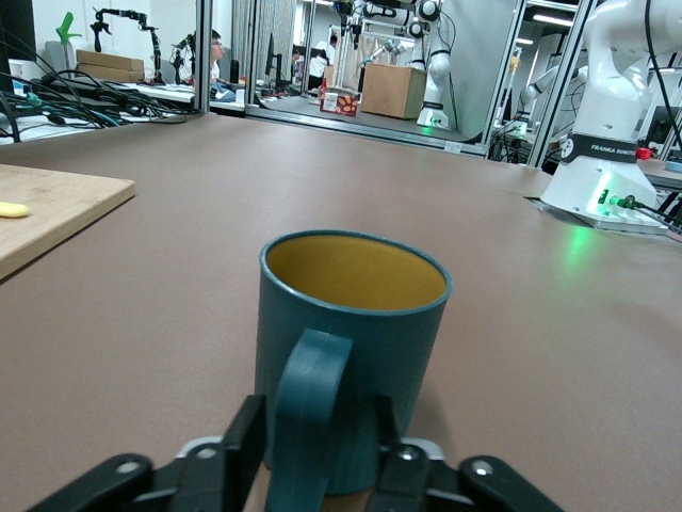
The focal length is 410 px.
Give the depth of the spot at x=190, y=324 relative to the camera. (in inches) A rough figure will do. About 11 in.
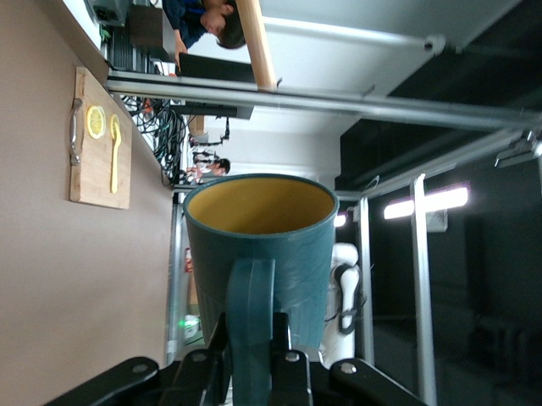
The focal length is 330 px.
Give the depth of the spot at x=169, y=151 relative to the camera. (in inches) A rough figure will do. About 60 in.
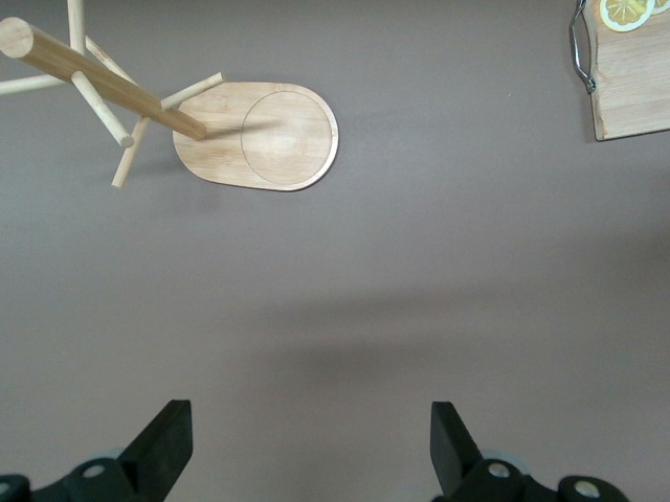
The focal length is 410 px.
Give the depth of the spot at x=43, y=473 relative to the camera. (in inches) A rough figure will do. About 24 in.
